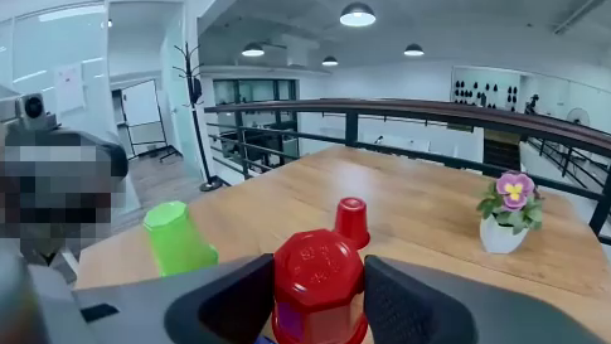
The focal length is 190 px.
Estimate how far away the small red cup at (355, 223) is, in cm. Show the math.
Actual span: about 5.3 cm
Endpoints: (335, 223), (367, 223)
Span in pixels = 367 - 335 = 32 px
Depth = focal length * actual span / span in pixels = 190 * 5.3 / 32 = 31.5 cm
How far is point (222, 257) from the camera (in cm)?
29.4
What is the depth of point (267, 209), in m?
0.433
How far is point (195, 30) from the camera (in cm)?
172.8
